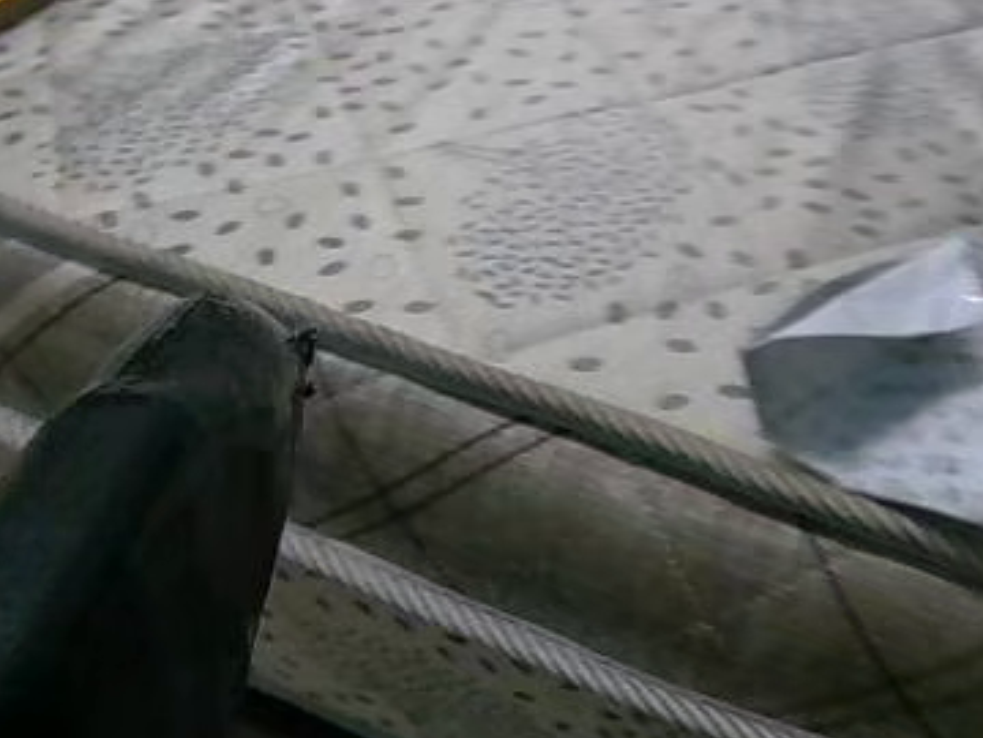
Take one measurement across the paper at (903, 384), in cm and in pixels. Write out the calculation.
Actual size ≈ 6.6 cm
Edges: (875, 493), (941, 244)
Apparent size = √((941 - 875)² + (493 - 244)²) = 258 px
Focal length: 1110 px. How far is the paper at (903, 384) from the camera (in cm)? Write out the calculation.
Depth = focal length · actual size / apparent size = 1110 · 6.6 / 258 = 28.4 cm
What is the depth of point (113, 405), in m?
0.071
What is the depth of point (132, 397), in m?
0.072
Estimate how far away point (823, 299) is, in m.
0.287
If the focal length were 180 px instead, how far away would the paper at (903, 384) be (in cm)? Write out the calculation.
Depth = focal length · actual size / apparent size = 180 · 6.6 / 258 = 4.6 cm
